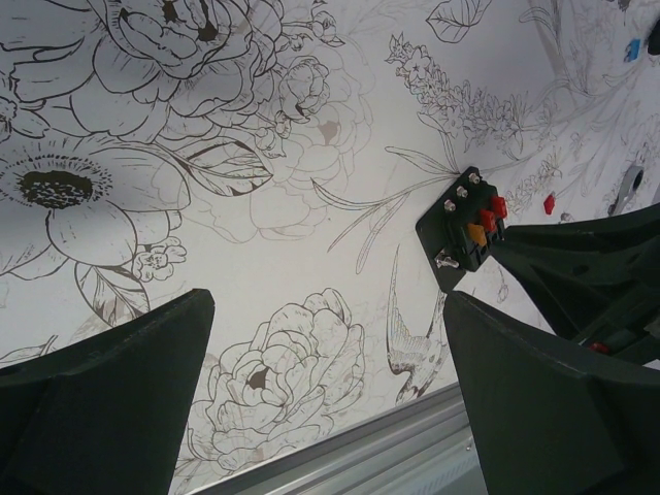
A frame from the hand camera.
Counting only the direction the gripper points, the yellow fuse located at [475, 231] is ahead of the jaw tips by 11.7 centimetres.
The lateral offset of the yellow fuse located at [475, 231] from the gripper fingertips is 11.3 centimetres right.
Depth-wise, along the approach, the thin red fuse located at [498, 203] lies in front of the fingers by 13.7 centimetres.
